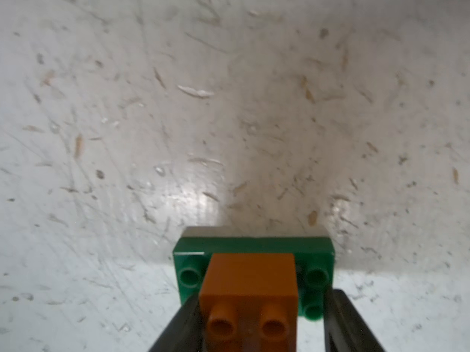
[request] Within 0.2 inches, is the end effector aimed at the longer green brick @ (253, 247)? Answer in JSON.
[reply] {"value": false}
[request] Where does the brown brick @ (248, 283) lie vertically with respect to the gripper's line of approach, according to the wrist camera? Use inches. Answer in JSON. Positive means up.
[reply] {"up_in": 0.7}
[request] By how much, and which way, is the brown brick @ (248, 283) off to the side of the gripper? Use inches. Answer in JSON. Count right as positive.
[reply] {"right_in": -0.2}
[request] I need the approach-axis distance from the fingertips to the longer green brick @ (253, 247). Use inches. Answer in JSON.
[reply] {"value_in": 0.6}
